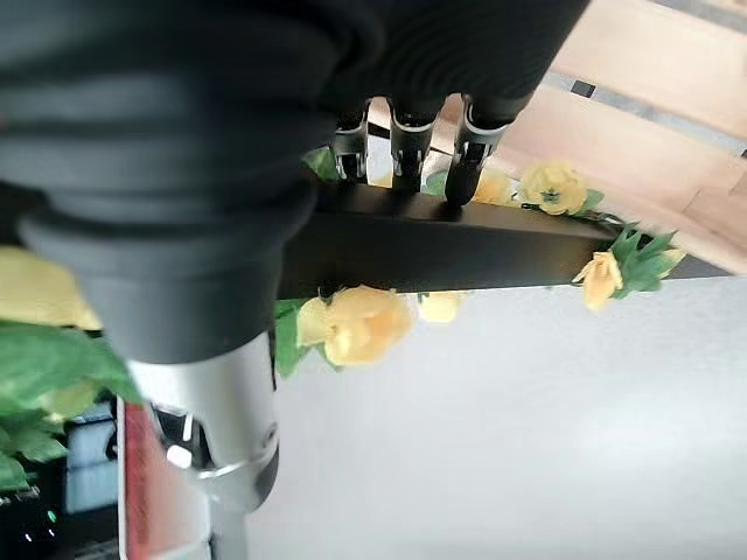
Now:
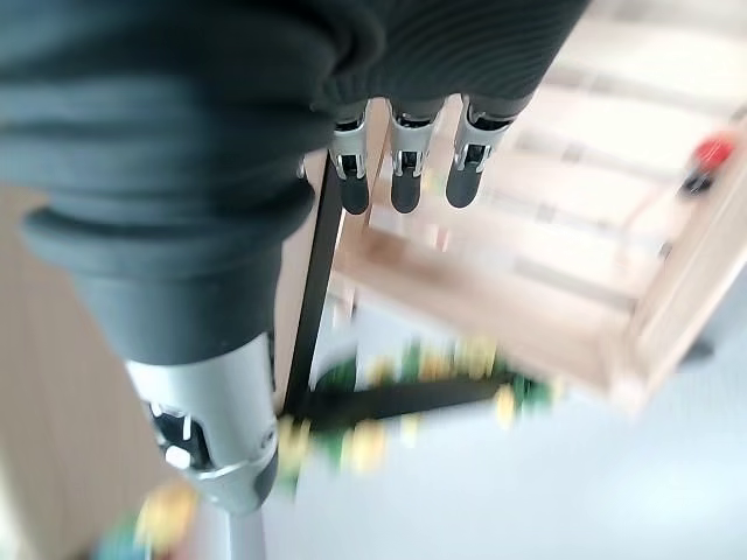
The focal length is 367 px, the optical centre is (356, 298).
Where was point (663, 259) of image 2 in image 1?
out of view
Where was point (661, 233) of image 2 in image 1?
out of view
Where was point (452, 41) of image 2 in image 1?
on the gripper
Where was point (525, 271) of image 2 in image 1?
[612, 98]
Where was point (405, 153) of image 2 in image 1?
on the gripper
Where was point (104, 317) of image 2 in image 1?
on the gripper
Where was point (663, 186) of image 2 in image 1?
out of view
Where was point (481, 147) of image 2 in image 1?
on the gripper
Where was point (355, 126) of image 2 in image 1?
on the gripper
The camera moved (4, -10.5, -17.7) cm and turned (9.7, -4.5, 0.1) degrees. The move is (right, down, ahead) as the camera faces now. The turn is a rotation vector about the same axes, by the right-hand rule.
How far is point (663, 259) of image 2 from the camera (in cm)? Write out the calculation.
In image 1: out of view, so can't triangulate
Depth by eye ≈ 49.4 cm
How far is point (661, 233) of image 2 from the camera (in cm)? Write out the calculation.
In image 1: out of view, so can't triangulate
Depth by eye ≈ 48.4 cm
